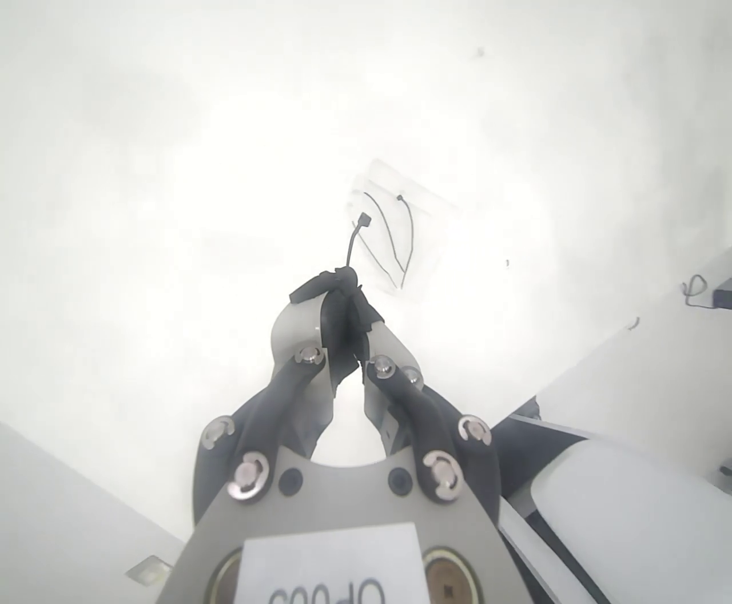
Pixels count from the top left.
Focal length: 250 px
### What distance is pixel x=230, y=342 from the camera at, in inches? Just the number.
9.6

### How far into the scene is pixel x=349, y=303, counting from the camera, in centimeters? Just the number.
12.4

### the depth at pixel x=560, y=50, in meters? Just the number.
0.258

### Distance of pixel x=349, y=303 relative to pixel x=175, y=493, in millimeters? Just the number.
304

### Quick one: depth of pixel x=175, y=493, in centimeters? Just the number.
26.4

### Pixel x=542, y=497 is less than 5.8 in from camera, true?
No.

